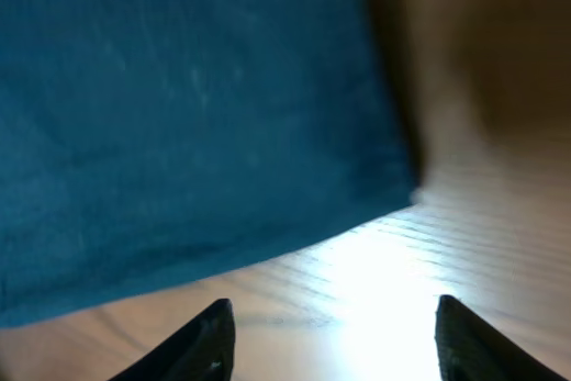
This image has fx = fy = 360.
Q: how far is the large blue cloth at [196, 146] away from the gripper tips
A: ~4.4 in
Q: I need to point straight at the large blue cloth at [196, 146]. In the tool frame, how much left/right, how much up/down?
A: 2.5 in left, 0.9 in up
